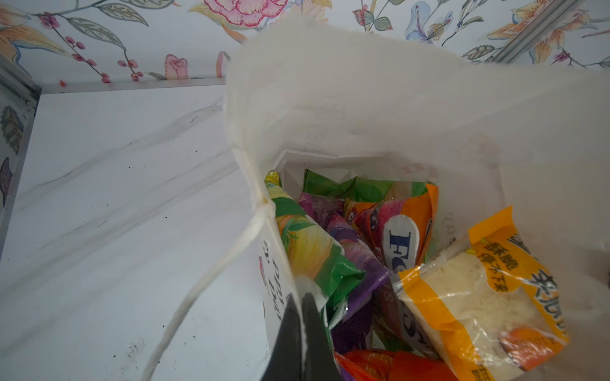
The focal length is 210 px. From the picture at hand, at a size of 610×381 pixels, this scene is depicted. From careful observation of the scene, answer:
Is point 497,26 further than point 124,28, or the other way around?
point 497,26

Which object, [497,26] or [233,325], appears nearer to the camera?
[233,325]

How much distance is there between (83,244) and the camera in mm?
328

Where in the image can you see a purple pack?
(356, 254)

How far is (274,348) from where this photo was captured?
6.6 cm

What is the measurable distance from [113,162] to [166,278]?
21.9 cm

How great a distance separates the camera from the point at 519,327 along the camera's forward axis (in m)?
0.104

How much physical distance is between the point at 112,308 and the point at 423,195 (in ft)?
1.380

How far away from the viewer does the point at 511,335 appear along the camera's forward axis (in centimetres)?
10.5

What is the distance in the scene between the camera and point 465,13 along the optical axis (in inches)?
20.68

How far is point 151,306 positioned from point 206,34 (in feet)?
1.516

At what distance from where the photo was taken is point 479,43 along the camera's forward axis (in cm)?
61.2

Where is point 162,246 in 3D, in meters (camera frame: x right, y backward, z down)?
(-0.225, -0.343, 0.093)

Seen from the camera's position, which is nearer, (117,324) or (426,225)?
(426,225)

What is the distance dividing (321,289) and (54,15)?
565mm

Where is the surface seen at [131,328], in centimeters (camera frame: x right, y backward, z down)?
(-24.1, -30.0, 19.0)

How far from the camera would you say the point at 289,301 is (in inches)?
3.41

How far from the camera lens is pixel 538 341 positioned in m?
0.103

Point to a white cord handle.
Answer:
[204, 280]
